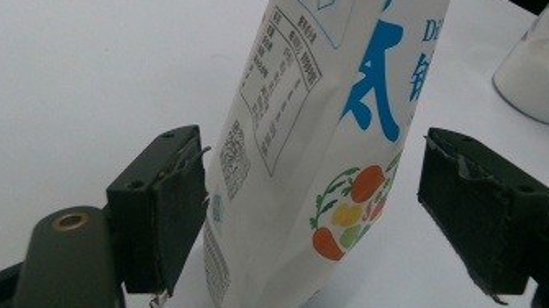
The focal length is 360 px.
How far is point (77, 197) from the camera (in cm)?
16.4
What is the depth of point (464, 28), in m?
0.397
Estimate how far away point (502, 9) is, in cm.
46.9
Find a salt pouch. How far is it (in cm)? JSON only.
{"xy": [274, 230], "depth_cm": 9.1}
